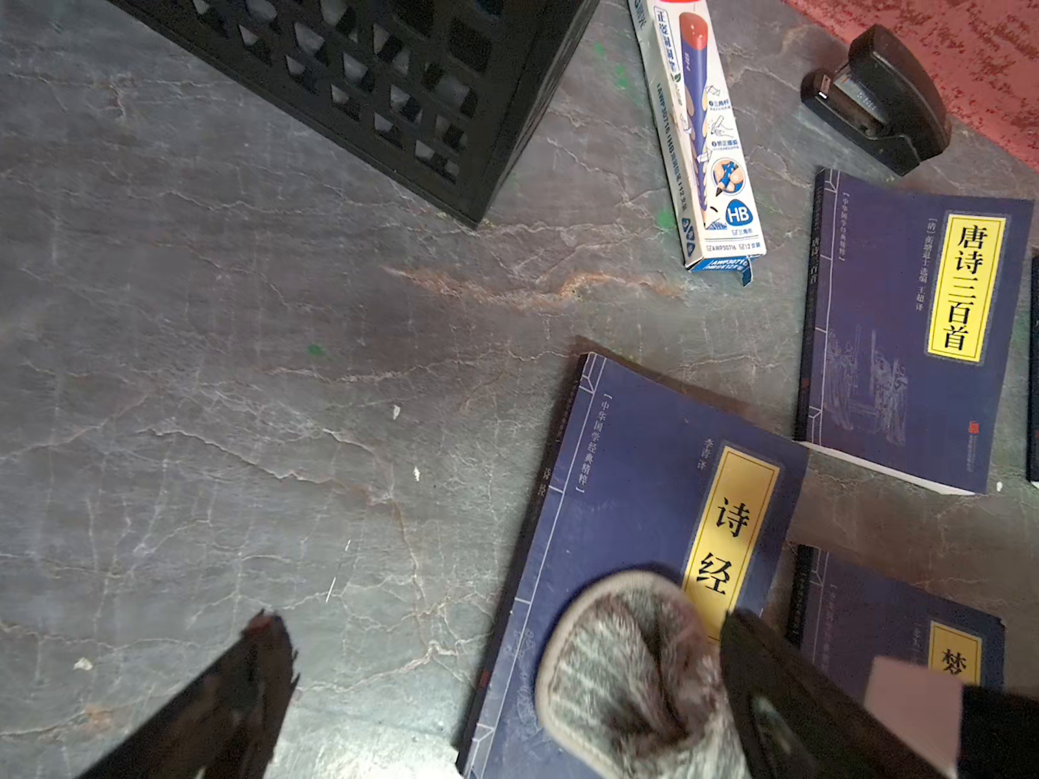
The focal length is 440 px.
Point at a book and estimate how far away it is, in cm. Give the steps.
Position in the image: (916, 258)
Edges: (879, 471), (924, 192)
Size in the image = sqrt((924 - 879)**2 + (471 - 192)**2) = 283 px
Physical size ~ 18.8 cm
Distance from the camera = focal length * physical size / size in the image = 440 * 18.8 / 283 = 29.2 cm
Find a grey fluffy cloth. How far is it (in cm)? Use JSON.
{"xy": [630, 696], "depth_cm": 19.9}
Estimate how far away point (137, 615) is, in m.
0.17
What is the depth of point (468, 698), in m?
0.20
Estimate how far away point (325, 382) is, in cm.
20.2
